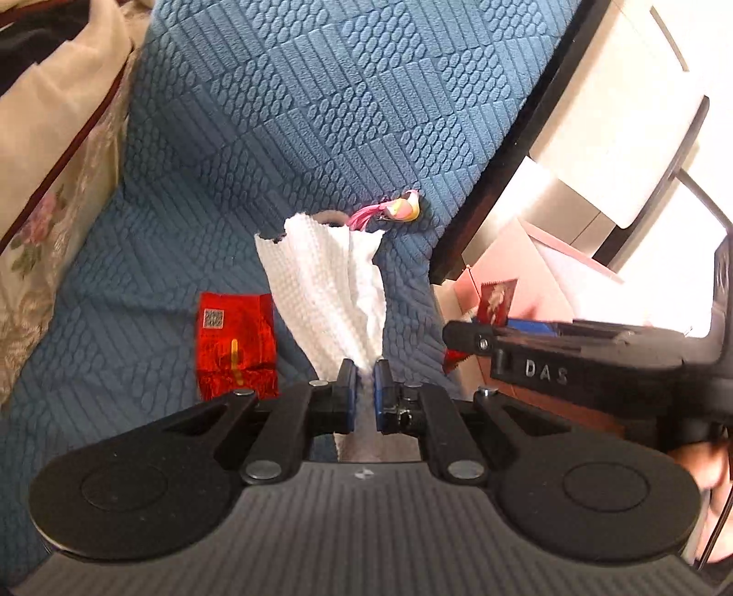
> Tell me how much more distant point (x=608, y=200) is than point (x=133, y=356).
19.8 cm, approximately.
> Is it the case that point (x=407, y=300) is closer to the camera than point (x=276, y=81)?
Nope
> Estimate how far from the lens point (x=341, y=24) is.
It's 22.0 cm away.
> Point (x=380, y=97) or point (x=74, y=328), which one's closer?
Point (x=74, y=328) is closer to the camera.
